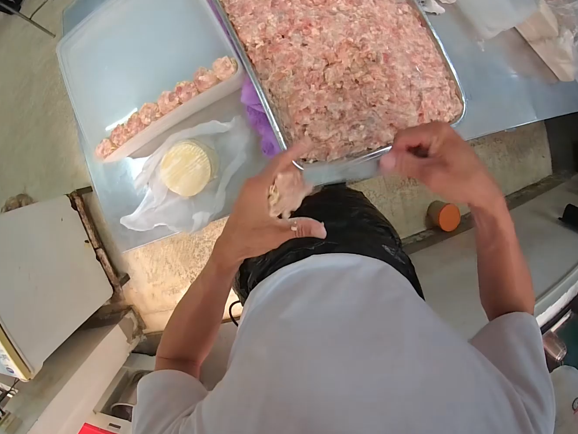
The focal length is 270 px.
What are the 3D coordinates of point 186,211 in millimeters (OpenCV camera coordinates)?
(-188, -11, 469)

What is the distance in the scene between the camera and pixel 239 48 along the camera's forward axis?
339mm

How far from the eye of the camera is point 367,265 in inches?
13.44

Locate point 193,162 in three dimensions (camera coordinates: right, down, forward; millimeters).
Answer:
(-151, -87, 400)

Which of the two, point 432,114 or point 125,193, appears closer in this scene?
point 432,114

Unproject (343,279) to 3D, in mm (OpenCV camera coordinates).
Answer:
(69, 77, 324)

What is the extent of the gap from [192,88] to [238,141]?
0.12 meters

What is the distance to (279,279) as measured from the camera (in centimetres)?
35.3

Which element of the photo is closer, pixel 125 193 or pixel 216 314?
pixel 216 314

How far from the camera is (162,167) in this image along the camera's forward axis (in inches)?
15.79

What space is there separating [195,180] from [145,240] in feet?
0.66

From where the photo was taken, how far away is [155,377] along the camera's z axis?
0.25m

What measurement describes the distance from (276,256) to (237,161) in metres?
0.17

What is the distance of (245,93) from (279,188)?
21.6 centimetres

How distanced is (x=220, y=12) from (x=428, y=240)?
4.200 feet

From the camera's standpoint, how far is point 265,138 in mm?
441

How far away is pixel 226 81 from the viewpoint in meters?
0.36

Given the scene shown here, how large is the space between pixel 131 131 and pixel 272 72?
0.810 feet

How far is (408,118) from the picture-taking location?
36.8cm

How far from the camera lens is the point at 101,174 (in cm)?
46.3
